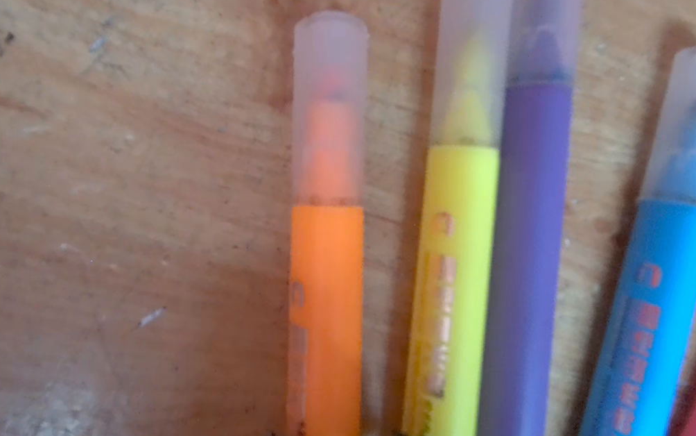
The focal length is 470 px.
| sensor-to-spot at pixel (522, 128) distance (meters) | 0.101 |
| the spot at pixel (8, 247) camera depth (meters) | 0.092 |
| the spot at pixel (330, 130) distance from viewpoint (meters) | 0.095 |
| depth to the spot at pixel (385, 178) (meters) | 0.108 |
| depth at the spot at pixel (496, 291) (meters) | 0.102 |
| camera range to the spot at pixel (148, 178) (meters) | 0.097 |
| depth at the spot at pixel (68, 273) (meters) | 0.095 |
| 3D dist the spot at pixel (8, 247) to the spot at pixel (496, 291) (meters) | 0.102 |
